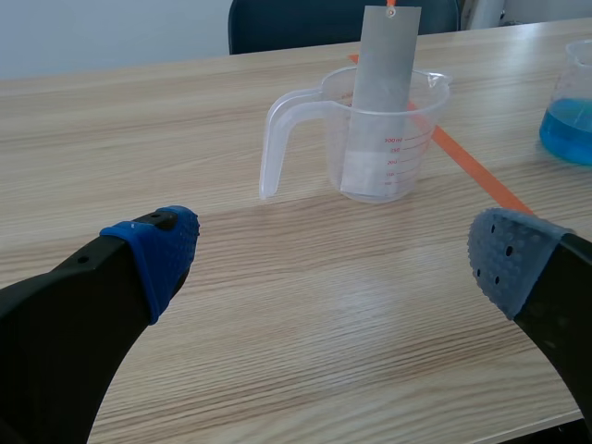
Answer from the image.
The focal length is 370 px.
I'm checking: the point at x=334, y=174 further than 39 cm from the camera? Return a boolean.

False

I'm checking: the point at x=536, y=368 further than 30 cm from the camera? Return a boolean.

False

I'm checking: the point at x=6, y=188 further than 20 cm from the camera? Return a boolean.

True

I'm checking: the point at x=30, y=96 further than 29 cm from the camera? Return a boolean.

True

I'm checking: the point at x=396, y=245 further than 50 cm from the camera? Return a boolean.

False

I'm checking: the point at x=239, y=121 further than 90 cm from the camera? Return a boolean.

False

I need to know if the point at x=289, y=184 is closer than 13 cm to the camera. Return a boolean.

False

How far apart are the point at x=334, y=174 and the point at x=536, y=368 in real space, point to point, in cm?

19.0 cm.

